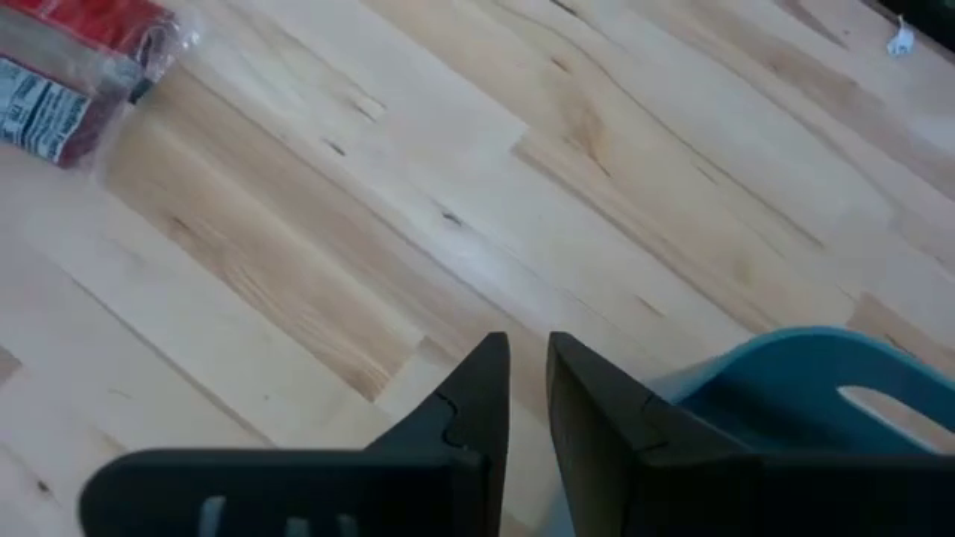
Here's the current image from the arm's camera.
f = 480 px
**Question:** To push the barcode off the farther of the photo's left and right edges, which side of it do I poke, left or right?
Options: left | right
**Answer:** left

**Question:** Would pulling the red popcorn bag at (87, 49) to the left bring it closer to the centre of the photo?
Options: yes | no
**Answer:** no

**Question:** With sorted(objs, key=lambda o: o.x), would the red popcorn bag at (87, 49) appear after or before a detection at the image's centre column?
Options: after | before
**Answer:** before

